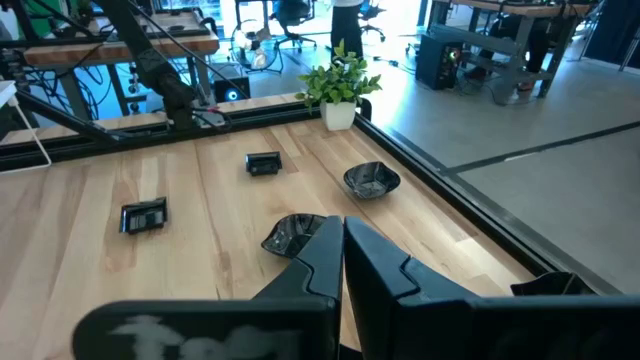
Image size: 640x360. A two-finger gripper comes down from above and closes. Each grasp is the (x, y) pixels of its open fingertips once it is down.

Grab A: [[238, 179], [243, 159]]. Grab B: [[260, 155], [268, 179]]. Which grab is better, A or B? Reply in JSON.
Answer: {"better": "B", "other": "slips"}

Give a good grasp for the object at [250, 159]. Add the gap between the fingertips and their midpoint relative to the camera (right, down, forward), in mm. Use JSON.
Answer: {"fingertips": [[239, 172], [290, 170]], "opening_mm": 90, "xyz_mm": [-95, -10, 575]}

